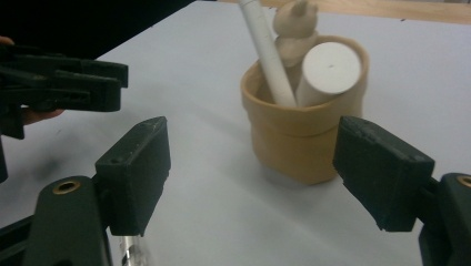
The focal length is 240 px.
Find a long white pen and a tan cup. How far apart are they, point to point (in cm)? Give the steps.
Long white pen: at (270, 61), depth: about 14.9 cm
Tan cup: at (293, 131), depth: about 12.9 cm
Gap in the image plane: about 4.4 cm
Depth gap = 14.9 - 12.9 = 2.0 cm
Distance = sqrt(gap in the image plane^2 + depth gap^2) = sqrt(4.4^2 + 2.0^2) = 4.8 cm
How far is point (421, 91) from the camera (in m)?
0.21
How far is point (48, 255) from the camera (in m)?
0.05
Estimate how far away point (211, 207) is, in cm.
17.8
